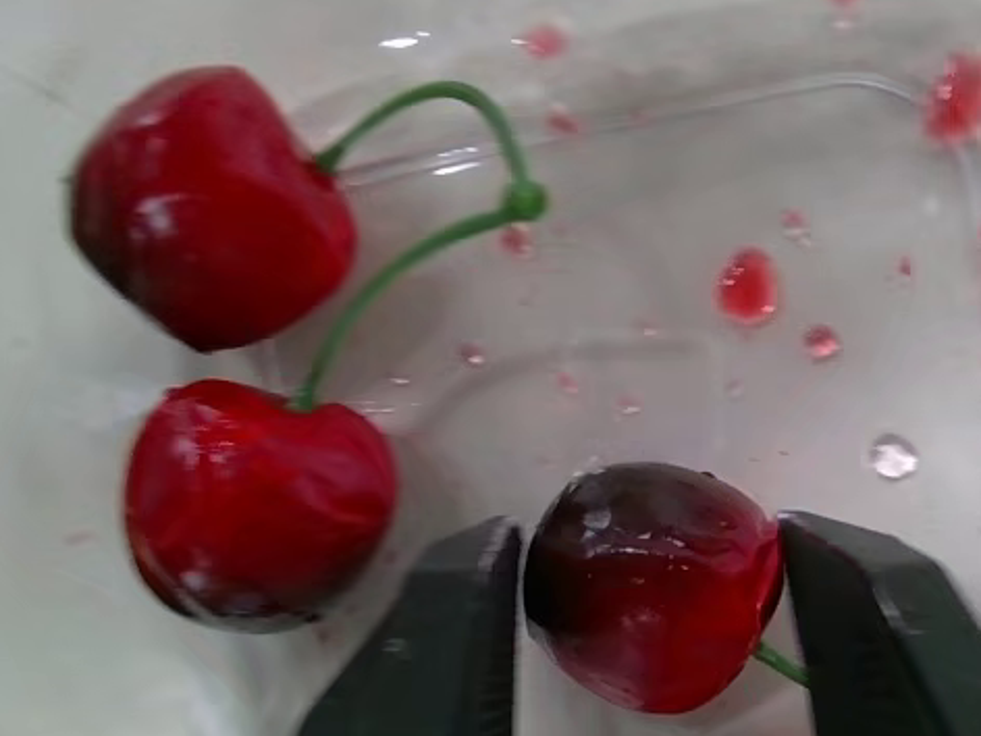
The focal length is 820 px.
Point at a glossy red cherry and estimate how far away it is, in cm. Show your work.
Position in the image: (206, 213)
Opposite edges: (114, 287), (298, 144)
Size in the image = √((298 − 114)² + (287 − 144)²) = 233 px
True size ≈ 2.8 cm
Depth = focal length × true size ÷ size in the image = 820 × 2.8 ÷ 233 = 9.9 cm
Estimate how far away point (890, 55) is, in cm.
10.5
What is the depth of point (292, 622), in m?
0.105
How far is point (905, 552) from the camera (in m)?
0.082
